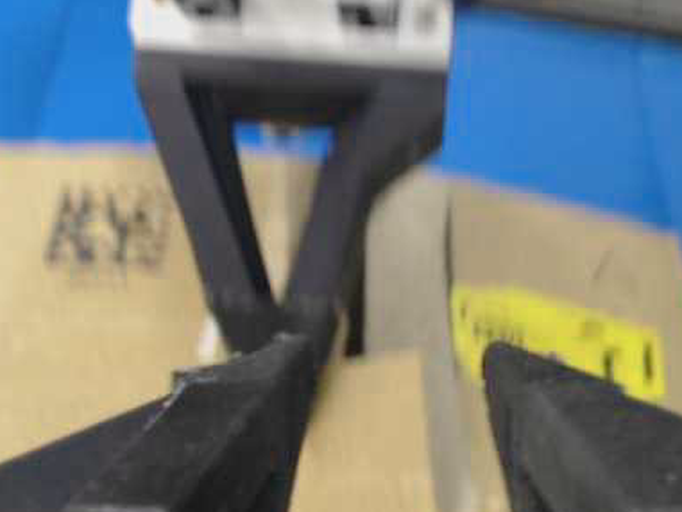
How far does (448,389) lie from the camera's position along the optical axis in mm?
289

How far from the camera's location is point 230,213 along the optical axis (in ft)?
0.73

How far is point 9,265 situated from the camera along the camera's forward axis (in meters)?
0.30

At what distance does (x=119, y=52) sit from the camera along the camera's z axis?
0.57 meters

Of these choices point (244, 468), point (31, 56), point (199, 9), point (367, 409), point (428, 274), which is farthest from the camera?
point (31, 56)

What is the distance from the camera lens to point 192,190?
222mm

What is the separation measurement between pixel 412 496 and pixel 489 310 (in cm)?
7.2

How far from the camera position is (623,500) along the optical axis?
92 millimetres

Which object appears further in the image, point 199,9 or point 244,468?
point 199,9

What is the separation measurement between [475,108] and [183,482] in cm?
50.1

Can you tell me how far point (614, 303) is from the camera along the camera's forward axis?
0.33m

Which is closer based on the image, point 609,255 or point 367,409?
point 367,409

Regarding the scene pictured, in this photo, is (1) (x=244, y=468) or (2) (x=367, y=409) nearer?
(1) (x=244, y=468)

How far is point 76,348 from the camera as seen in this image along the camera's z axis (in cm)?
28.7

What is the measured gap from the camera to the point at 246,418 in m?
0.12

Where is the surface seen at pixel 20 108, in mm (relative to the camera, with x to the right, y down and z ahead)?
(-142, -65, 529)

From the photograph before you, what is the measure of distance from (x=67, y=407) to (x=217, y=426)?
16.7cm

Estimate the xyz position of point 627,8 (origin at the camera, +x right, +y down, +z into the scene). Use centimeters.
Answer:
(16.7, -14.4, 67.8)

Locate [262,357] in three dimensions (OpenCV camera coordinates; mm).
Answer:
(-10, 13, 147)

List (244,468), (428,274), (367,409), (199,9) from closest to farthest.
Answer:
(244,468) → (199,9) → (367,409) → (428,274)

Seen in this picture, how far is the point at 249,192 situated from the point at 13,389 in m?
0.09

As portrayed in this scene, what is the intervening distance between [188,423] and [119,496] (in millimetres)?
23

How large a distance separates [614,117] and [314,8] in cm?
40.6
